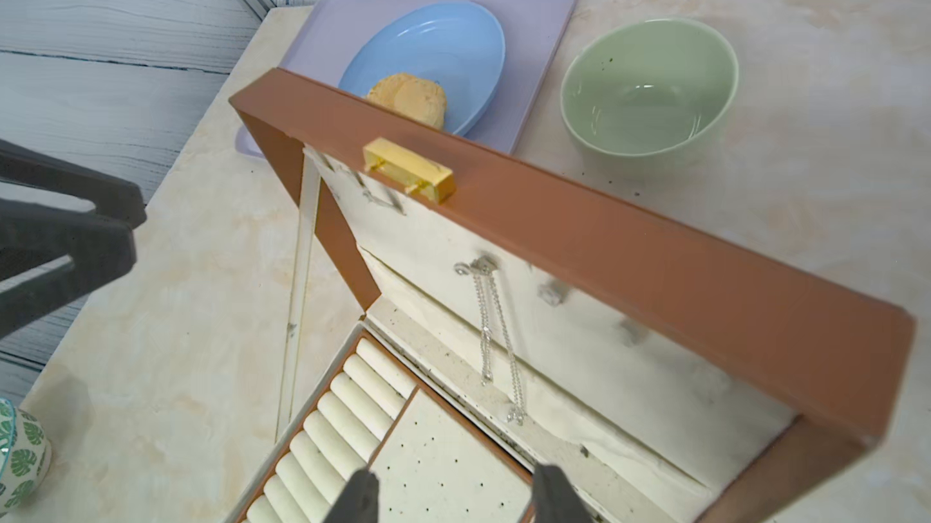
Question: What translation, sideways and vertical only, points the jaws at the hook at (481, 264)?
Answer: right 0.4 inches, up 0.1 inches

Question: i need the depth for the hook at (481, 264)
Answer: 6.5 inches

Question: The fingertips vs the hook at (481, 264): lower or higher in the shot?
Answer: lower

